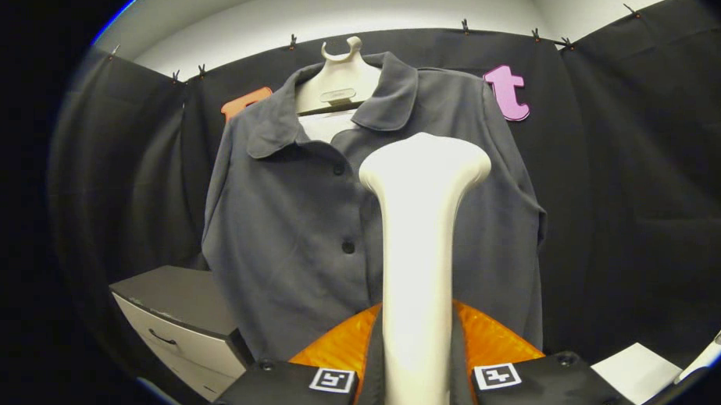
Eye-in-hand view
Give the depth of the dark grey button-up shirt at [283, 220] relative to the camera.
Depth: 298 mm.
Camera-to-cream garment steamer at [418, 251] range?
Somewhere near 120 mm.
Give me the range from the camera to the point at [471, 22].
The point at [471, 22] sits about 941 mm away.
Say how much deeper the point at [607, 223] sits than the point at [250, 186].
The point at [607, 223] is 331 mm farther back.
